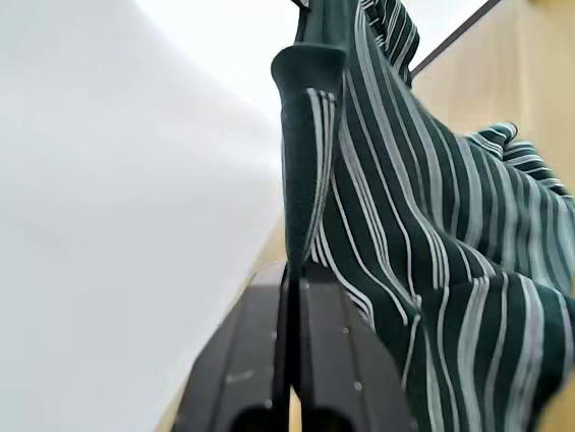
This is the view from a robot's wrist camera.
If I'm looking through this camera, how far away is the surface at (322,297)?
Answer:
About 2.8 in.
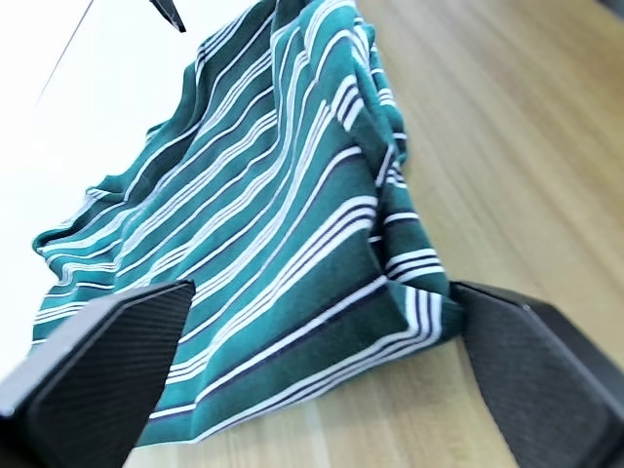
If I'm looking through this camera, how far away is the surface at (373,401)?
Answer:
About 4.1 in.
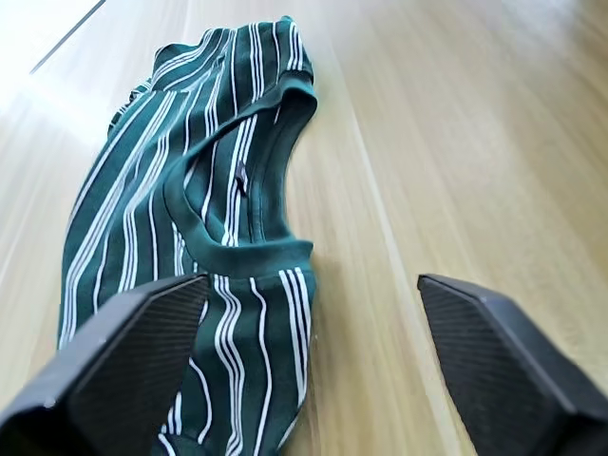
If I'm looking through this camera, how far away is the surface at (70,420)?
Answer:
About 1.8 in.
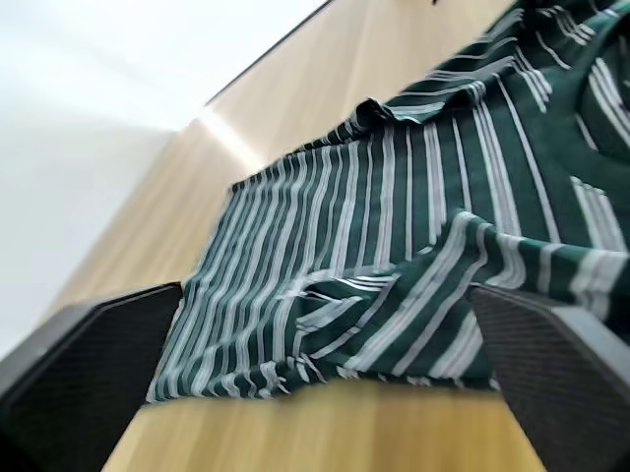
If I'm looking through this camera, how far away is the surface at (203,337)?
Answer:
About 10.8 in.
